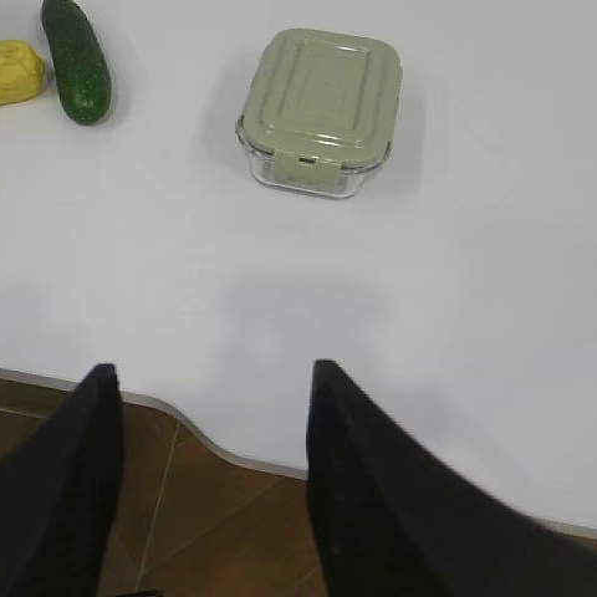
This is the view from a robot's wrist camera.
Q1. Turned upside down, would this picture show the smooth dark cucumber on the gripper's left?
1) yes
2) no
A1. 2

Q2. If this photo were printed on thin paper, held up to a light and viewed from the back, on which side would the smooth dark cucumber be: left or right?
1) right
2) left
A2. 1

